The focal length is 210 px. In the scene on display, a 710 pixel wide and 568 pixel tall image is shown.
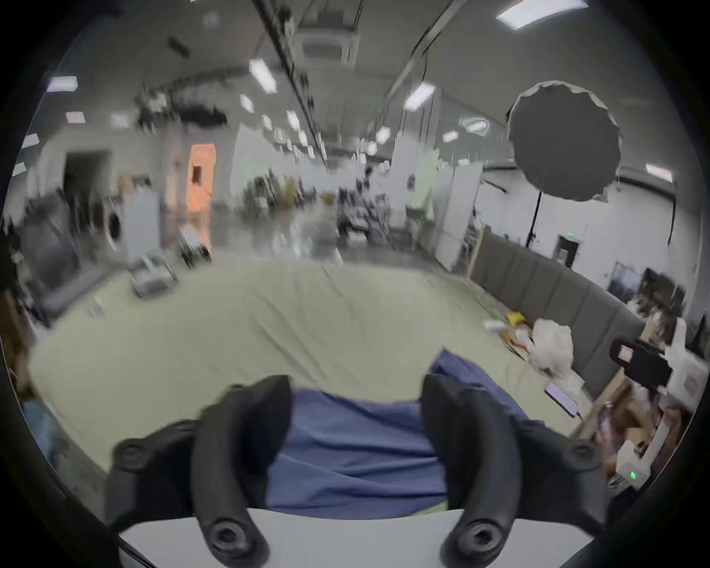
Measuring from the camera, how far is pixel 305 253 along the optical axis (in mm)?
2774

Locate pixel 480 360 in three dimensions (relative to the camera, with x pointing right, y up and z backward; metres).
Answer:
(0.389, -0.239, -0.553)

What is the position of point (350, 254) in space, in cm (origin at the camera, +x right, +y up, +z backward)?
(-7.7, 43.2, -305.8)

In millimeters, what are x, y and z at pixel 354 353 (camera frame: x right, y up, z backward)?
(-4, -174, -509)

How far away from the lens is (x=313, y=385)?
1.289 feet

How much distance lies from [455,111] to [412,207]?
16.849ft

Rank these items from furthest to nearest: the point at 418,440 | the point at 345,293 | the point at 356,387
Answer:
the point at 345,293 > the point at 356,387 > the point at 418,440

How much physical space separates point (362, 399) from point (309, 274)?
0.619m

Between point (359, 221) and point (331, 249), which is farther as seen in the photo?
point (359, 221)

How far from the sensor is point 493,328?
74.0 cm

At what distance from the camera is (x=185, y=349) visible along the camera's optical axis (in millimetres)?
369

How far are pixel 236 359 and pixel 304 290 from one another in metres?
0.394

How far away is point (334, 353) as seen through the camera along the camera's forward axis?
0.495 metres

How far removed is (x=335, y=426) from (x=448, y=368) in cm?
31.2

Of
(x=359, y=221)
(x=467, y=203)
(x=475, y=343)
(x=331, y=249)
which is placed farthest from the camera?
(x=359, y=221)

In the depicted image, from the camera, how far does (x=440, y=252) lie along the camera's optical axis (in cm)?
329.7

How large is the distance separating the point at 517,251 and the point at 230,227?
4246 mm

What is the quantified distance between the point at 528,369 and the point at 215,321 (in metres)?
1.013

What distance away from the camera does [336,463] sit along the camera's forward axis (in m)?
0.253

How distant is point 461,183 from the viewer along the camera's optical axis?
2.750m

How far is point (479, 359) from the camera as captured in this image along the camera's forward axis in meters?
0.556

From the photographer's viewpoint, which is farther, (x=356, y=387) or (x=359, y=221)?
(x=359, y=221)

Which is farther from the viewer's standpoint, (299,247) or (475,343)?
(299,247)
